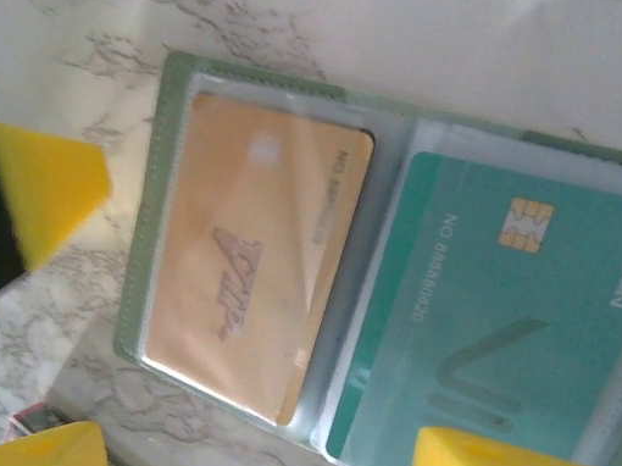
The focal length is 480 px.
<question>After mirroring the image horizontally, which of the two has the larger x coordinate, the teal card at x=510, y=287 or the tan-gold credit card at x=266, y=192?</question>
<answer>The tan-gold credit card.</answer>
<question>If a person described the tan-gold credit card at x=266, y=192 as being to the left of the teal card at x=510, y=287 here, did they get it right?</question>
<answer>Yes.</answer>
